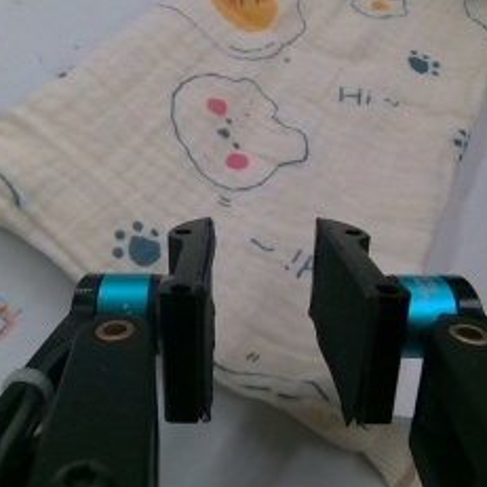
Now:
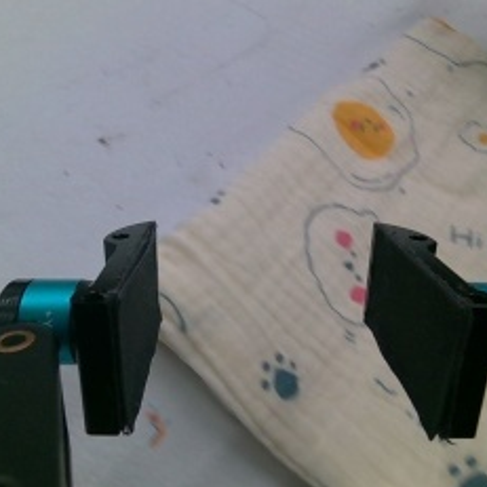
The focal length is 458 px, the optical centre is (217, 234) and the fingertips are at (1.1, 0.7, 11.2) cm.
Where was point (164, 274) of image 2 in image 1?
out of view
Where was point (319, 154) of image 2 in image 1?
[188, 26]
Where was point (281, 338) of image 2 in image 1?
[140, 206]
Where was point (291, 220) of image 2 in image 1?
[155, 90]
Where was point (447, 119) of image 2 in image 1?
out of view
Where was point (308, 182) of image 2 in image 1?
[175, 53]
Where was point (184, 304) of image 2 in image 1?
[16, 176]
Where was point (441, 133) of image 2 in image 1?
[331, 3]
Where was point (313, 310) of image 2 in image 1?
[180, 178]
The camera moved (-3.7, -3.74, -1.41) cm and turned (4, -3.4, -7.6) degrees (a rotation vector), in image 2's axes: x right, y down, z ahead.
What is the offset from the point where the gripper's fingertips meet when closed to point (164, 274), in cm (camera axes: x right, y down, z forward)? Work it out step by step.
Match in image 1: out of view, so can't triangulate
Depth by eye: about 15.3 cm
Right of the camera = (x - centre x) * depth / focal length = (164 - 217) * 15.3 / 458 = -1.8 cm
Down from the camera = (y - centre y) * depth / focal length = (274 - 234) * 15.3 / 458 = 1.3 cm
Offset = (right, down, depth) - fingertips = (-1.8, 1.3, 15.3) - (1.1, 0.7, 11.2) = (-2.9, 0.6, 4.1) cm
Between the fingers? no
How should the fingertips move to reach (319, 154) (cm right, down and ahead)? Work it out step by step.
Match in image 1: (188, 26)
Lens distortion: small
Without the rotation = (188, 26) rotated by (-4, 3.4, 7.6) degrees = (240, 63)
Disparity in y = 63 - 154 = -91 px
Pixels from centre = 63 - 234 = -171 px
Depth = (focal length * move down - pixels from centre * move ahead) / disparity = (458 * (-3.74) - (-171) * (-1.41)) / (-91) = (-1712.92 - 241.11) / (-91) = -1954.03 / (-91) = 21.5 cm
Right of the camera = (x - centre x) * depth / focal length = (319 - 217) * 21.5 / 458 = 4.8 cm
Down from the camera = (y - centre y) * depth / focal length = (154 - 234) * 21.5 / 458 = -3.8 cm
Offset = (right, down, depth) - fingertips = (4.8, -3.8, 21.5) - (1.1, 0.7, 11.2) = (3.7, -4.5, 10.3) cm
Between the fingers? no
